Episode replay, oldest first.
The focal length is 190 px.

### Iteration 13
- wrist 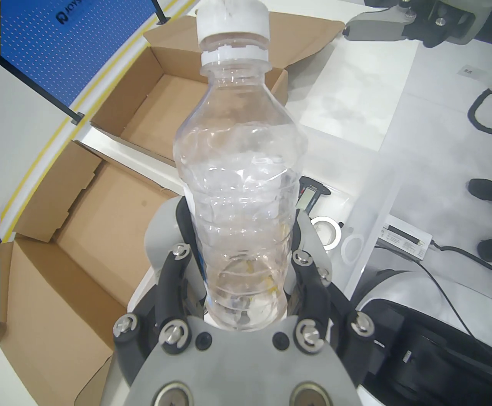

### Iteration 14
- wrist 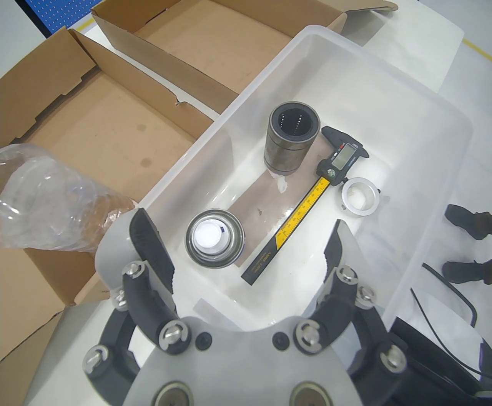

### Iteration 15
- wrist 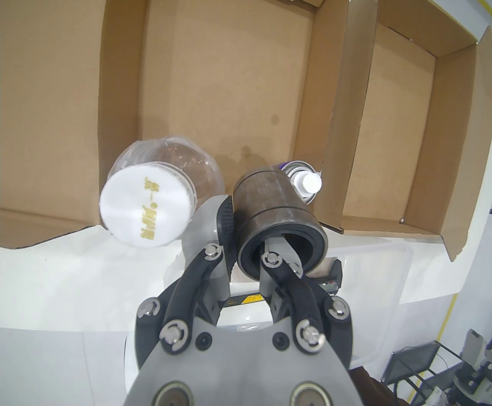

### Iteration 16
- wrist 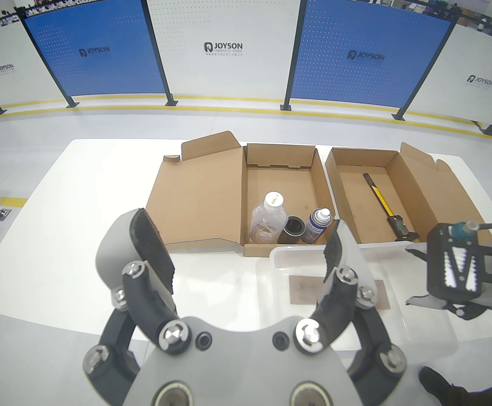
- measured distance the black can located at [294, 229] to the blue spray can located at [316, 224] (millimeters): 51
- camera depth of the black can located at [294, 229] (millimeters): 408
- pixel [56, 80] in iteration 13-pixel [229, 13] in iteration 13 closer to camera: pixel [229, 13] in iteration 13
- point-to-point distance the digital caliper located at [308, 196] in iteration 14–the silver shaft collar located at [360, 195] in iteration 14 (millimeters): 72
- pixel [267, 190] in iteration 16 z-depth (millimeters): 535
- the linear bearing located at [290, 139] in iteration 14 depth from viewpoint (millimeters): 174
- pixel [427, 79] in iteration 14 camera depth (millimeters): 287
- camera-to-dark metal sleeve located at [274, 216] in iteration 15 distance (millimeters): 107
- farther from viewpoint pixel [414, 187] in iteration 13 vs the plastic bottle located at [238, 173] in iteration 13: pixel [414, 187] in iteration 13
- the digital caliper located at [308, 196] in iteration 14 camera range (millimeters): 228
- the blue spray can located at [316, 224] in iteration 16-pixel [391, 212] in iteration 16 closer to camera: blue spray can located at [316, 224] in iteration 16
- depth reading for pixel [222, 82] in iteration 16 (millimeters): 2139
